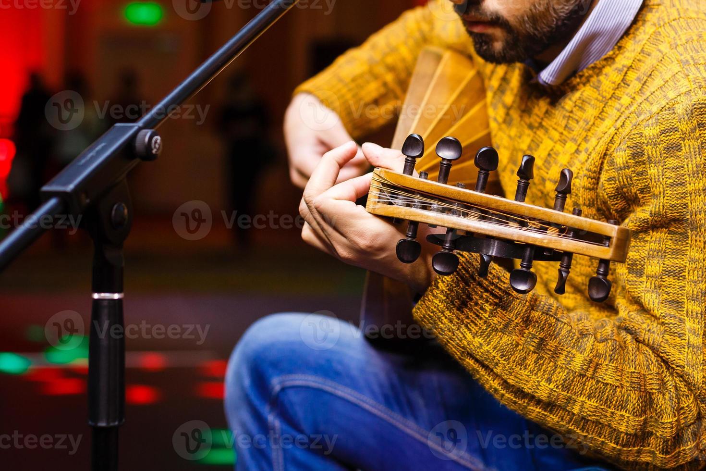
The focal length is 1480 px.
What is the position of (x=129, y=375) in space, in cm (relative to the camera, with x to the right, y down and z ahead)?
(-83, 52, 552)

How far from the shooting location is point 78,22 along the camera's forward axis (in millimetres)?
15633

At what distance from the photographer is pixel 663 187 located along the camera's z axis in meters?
1.81

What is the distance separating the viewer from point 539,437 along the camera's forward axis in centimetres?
218

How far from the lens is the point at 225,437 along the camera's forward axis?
450 centimetres

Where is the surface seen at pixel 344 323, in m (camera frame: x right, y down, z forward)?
(-0.02, 0.17, 2.81)

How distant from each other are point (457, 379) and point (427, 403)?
7cm

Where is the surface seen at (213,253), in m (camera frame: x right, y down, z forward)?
(-1.09, 0.14, 11.52)

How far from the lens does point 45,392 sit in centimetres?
512

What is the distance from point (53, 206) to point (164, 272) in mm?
8310

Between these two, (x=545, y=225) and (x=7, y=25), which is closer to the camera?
(x=545, y=225)

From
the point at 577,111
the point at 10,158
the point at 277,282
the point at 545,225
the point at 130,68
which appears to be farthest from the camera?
the point at 130,68

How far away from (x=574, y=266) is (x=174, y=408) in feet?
9.46

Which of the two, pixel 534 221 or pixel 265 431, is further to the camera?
pixel 265 431

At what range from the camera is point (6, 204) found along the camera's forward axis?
11.7 meters

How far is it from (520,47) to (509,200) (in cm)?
59

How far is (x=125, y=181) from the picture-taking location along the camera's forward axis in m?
1.67

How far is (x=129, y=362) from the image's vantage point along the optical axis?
5777 mm

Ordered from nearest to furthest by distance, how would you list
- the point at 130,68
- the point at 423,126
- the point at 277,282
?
the point at 423,126
the point at 277,282
the point at 130,68

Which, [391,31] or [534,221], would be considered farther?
[391,31]

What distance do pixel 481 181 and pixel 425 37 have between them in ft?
4.72

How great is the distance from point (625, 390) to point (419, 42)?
144cm

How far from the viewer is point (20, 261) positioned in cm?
1001
